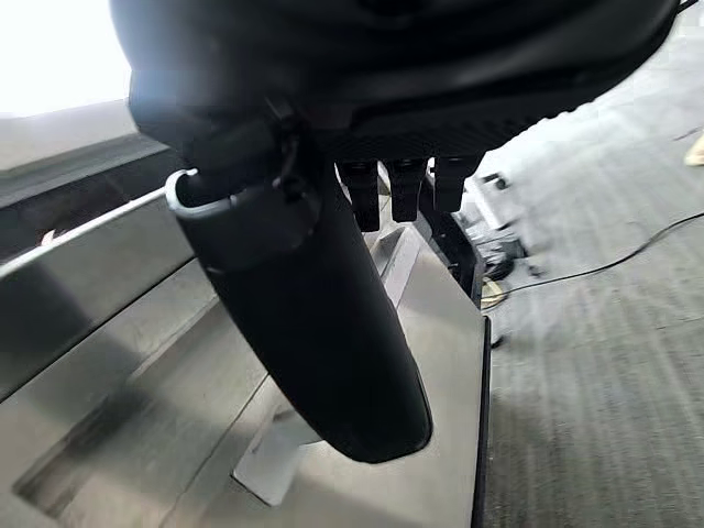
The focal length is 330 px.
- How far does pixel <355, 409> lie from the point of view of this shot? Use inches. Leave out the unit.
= 3.1
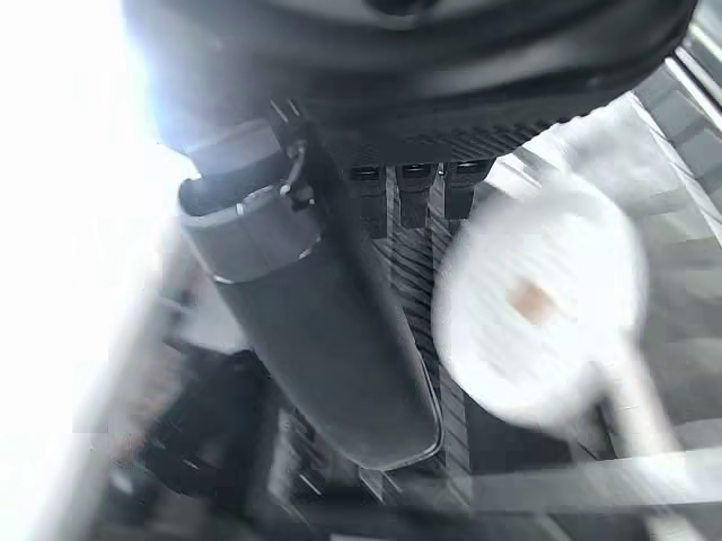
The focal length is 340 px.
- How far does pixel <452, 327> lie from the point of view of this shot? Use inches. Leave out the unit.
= 15.4
